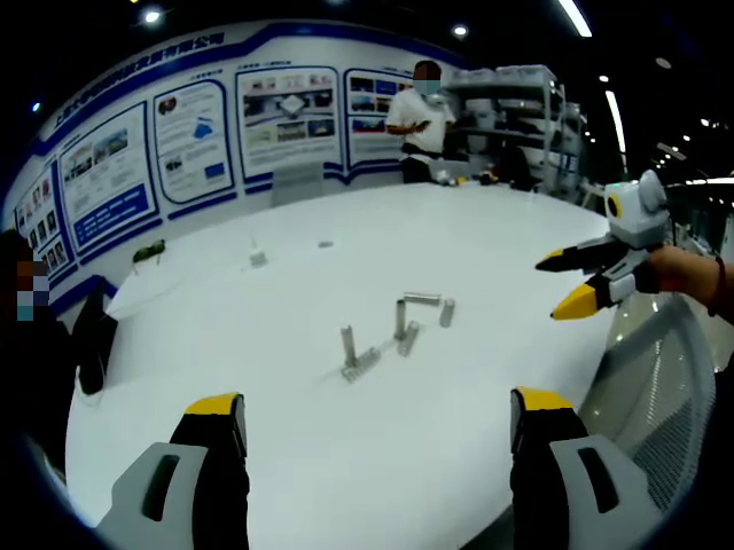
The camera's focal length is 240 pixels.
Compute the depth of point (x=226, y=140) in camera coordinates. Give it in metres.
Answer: 1.5 meters or so.
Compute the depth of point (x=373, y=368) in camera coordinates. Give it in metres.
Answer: 0.3 meters or so.
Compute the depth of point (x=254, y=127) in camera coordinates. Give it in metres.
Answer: 1.6 meters or so.
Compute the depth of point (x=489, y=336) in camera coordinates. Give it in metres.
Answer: 0.3 meters or so.
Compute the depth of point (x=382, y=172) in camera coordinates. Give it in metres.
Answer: 2.5 meters or so.
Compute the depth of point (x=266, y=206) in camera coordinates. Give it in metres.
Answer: 2.0 meters or so.
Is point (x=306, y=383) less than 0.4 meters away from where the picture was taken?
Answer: Yes.
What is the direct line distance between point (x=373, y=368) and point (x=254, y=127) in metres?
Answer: That's roughly 2.2 meters.
